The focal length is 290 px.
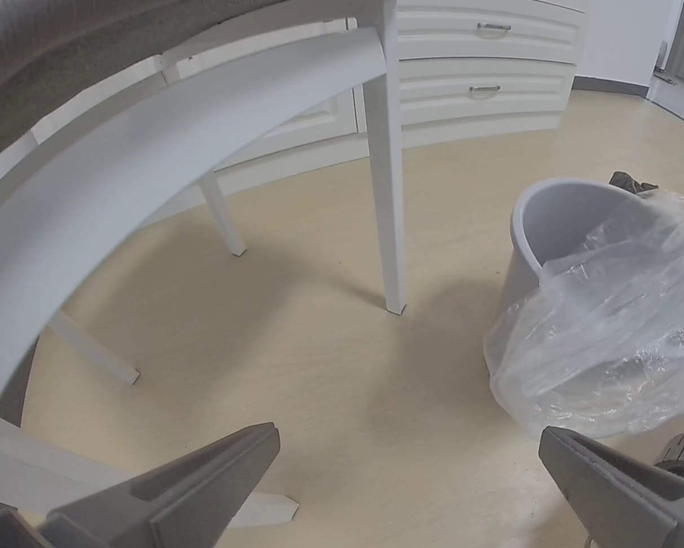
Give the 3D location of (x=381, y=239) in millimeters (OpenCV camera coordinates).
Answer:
(47, -43, 357)

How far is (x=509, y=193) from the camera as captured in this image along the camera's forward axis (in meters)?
0.631

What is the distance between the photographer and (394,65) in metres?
0.214

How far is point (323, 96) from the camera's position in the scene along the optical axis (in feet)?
0.536

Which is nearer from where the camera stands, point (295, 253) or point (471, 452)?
point (471, 452)

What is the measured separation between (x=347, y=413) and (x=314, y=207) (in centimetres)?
47.9

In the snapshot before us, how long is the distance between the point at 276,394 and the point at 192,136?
1.259ft

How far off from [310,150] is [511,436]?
79.0 centimetres

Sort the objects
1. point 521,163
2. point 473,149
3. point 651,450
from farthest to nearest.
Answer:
point 473,149 > point 521,163 > point 651,450

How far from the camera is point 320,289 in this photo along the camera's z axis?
1.738 feet

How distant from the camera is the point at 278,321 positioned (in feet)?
1.637

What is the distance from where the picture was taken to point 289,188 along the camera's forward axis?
30.77 inches

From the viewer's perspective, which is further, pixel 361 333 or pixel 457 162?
pixel 457 162

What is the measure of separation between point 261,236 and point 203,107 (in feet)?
1.866

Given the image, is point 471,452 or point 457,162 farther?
point 457,162

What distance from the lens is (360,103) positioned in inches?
27.93

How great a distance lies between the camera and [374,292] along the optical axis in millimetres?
504

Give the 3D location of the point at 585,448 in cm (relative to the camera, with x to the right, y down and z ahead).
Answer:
(6.6, 5.0, 5.5)

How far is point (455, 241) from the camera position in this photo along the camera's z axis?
55.1 centimetres

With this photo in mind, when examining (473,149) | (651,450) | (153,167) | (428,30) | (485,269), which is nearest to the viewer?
(153,167)

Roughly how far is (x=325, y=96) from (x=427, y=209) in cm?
51.2

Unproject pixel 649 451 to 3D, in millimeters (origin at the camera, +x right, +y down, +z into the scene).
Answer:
(414, 252, 219)

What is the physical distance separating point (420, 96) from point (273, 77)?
744mm
